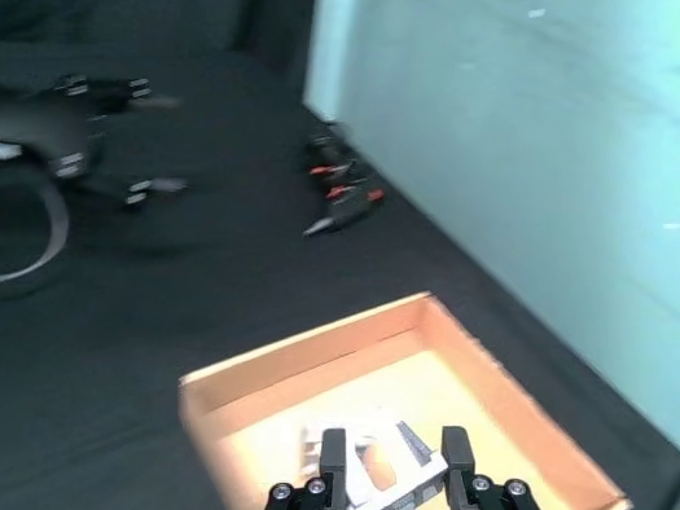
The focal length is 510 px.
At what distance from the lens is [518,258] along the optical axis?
0.817 metres

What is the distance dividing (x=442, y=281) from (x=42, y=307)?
33.3cm

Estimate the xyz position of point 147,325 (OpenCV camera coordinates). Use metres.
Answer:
(-0.139, 0.051, 0.371)

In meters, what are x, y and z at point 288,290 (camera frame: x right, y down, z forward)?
(-0.043, 0.030, 0.432)

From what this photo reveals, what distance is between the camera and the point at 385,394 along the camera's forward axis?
36.9 cm

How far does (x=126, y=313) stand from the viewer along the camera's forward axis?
1.229ft

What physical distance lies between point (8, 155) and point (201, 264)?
159 mm

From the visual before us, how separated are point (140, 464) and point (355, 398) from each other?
0.145 metres

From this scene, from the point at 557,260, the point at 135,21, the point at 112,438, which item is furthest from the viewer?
the point at 135,21

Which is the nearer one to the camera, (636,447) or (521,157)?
(636,447)

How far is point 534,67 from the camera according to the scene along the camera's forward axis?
0.732 meters

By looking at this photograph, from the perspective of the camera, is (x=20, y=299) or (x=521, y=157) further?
(x=521, y=157)

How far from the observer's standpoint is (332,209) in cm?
50.5

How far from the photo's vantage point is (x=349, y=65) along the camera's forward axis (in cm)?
108.6

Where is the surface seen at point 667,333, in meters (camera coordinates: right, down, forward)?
(0.425, 0.102, 0.640)

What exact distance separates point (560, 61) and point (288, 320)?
0.550 metres

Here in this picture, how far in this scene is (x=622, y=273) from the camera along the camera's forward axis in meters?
0.677

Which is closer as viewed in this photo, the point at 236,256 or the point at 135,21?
the point at 236,256

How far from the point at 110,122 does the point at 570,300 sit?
2.165ft

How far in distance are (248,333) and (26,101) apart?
0.210 metres

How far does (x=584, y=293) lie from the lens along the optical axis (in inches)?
28.67

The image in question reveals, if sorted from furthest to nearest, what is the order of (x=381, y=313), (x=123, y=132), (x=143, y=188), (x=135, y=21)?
(x=135, y=21)
(x=123, y=132)
(x=381, y=313)
(x=143, y=188)

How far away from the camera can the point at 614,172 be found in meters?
0.661
